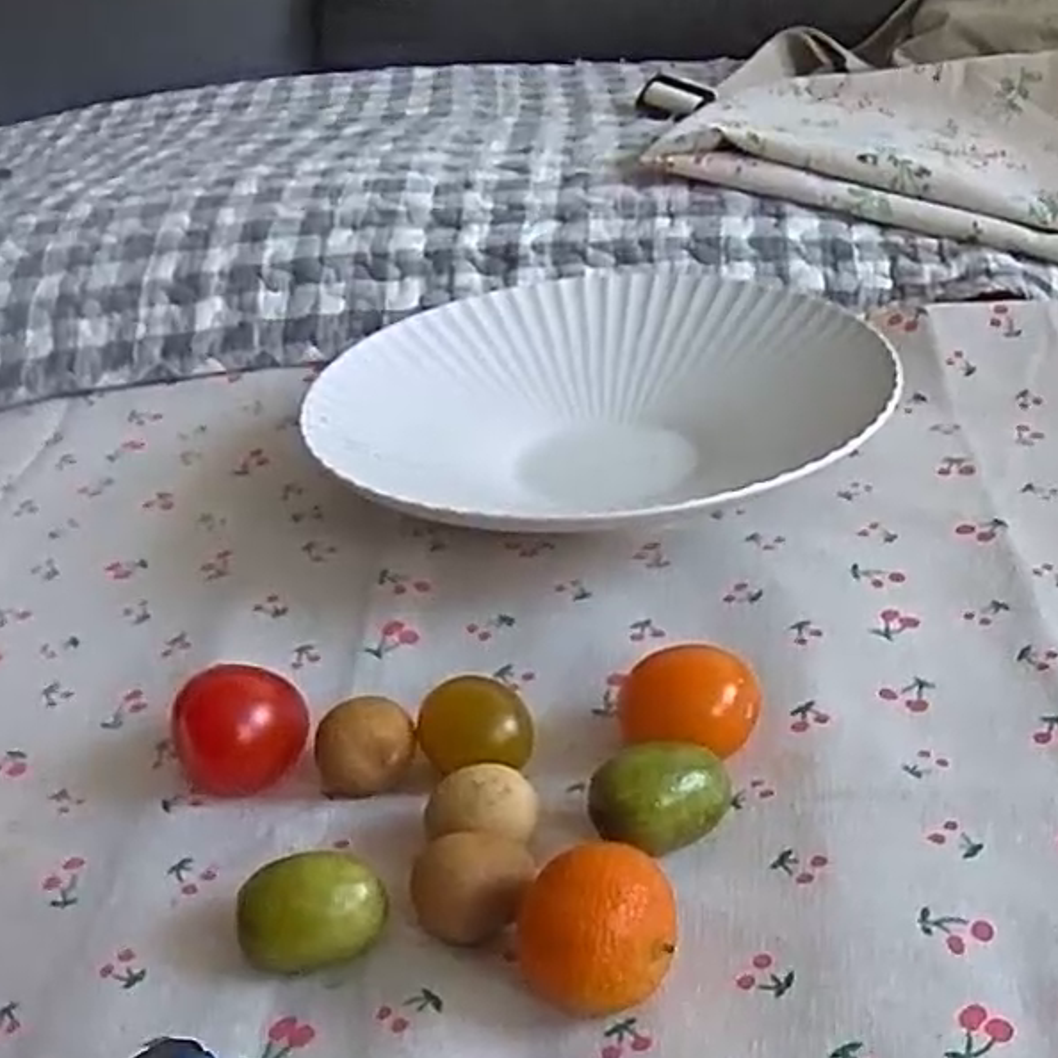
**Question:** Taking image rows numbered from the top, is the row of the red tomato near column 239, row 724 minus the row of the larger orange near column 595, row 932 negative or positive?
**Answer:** Negative.

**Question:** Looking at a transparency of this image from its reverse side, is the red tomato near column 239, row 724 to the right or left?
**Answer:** Right.

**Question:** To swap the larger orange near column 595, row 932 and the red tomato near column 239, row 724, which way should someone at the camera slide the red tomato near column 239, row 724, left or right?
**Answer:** Right.

